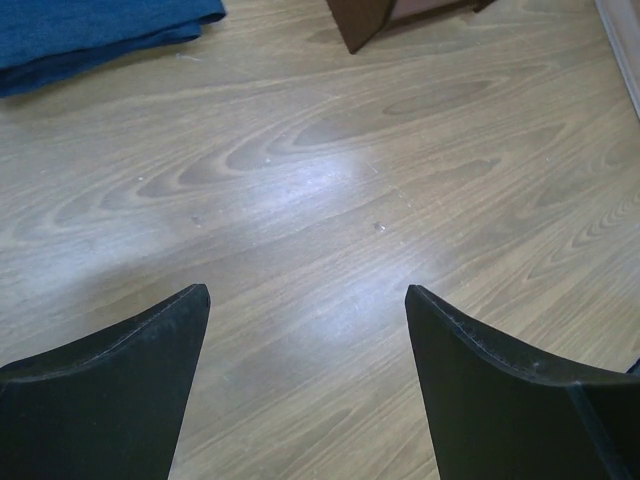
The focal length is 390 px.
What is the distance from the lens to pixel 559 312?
0.441 m

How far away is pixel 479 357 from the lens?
82 millimetres

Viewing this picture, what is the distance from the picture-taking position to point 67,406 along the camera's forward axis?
69 millimetres

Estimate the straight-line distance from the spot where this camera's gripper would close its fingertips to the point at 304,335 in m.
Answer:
0.160

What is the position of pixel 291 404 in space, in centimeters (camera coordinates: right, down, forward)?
(-2.3, 11.9, 29.2)

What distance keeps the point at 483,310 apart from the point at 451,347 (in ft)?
1.041

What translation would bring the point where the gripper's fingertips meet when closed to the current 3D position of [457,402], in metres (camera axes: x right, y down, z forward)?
(0.040, 0.020, -0.054)

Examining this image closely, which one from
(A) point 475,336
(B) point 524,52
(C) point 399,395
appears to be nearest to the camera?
(A) point 475,336

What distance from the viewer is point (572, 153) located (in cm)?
47.3

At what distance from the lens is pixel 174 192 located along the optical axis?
26.5 cm

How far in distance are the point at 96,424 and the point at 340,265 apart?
24.9cm

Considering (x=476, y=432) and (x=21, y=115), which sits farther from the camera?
(x=21, y=115)

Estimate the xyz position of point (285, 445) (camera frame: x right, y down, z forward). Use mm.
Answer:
(-27, 148, 287)

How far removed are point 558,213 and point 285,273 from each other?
34.6 cm

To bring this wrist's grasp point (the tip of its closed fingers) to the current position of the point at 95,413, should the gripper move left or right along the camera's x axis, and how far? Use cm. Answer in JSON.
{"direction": "left", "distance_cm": 3.9}

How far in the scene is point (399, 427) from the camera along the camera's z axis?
1.094 ft

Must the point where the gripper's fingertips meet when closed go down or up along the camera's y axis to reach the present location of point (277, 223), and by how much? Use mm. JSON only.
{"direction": "up", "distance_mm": 35}

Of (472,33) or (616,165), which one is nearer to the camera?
(472,33)

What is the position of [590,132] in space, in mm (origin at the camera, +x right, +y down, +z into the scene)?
(342, -143, 494)

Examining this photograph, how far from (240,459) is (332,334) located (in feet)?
0.360

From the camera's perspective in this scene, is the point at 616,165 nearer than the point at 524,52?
No

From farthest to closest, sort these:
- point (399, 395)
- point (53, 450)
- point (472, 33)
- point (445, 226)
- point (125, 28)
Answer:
point (472, 33)
point (445, 226)
point (399, 395)
point (125, 28)
point (53, 450)

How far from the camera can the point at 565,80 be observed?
0.478 meters

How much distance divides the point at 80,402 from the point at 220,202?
21.6 centimetres

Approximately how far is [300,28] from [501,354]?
0.313 m

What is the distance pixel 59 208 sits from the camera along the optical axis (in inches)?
9.24

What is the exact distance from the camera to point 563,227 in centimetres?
45.5
